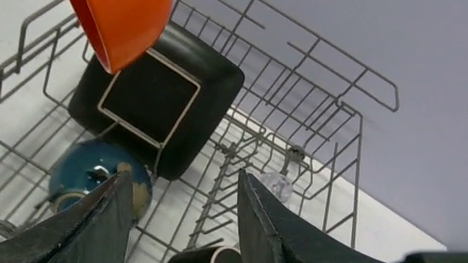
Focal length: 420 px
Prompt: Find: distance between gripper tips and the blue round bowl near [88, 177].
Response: 315 mm.

